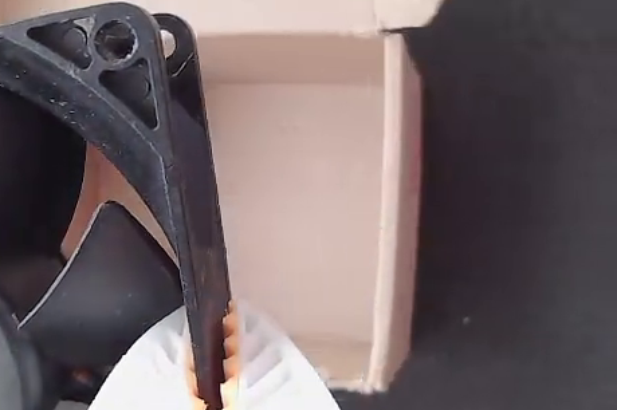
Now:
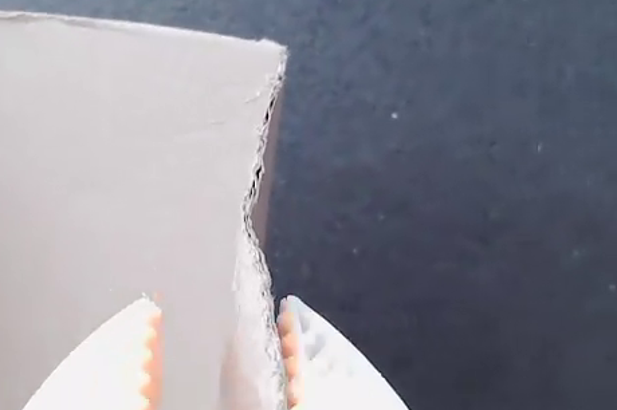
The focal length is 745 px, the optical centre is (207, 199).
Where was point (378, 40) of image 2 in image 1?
out of view
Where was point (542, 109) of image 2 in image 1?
out of view
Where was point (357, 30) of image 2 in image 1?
out of view
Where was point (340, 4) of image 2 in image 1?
out of view
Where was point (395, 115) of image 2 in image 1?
out of view
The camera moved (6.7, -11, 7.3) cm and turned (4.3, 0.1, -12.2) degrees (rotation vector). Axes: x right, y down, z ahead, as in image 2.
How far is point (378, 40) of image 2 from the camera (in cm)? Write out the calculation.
Match in image 1: out of view, so can't triangulate
Depth ≈ 29.0 cm
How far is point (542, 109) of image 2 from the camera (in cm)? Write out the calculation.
Match in image 1: out of view, so can't triangulate
Depth ≈ 26.2 cm
